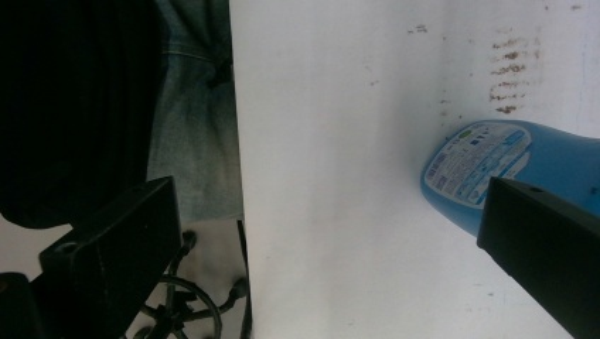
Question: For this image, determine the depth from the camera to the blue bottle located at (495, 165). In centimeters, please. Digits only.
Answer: 18.5

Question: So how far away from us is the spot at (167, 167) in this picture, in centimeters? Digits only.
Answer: 36.8

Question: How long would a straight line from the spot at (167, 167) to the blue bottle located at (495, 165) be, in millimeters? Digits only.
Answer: 332

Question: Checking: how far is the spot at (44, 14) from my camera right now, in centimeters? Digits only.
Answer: 26.2

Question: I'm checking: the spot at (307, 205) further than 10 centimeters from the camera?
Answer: yep

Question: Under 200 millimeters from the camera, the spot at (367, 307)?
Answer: nope

